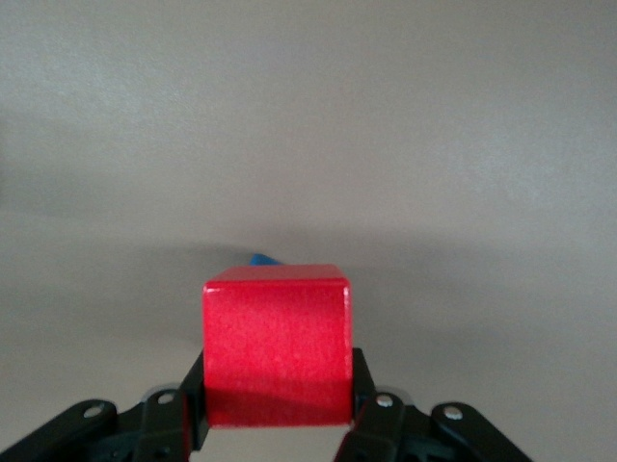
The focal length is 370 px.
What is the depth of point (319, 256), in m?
0.231
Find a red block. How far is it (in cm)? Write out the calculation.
Pixel: (277, 321)
Edge pixels: (205, 346), (351, 344)
Apparent span = √((351 − 205)² + (346 − 344)²) = 146 px
Actual span ≈ 5.0 cm
Distance = focal length × actual span / apparent span = 370 × 5.0 / 146 = 12.7 cm
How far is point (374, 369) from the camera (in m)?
0.248
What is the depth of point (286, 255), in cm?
23.0
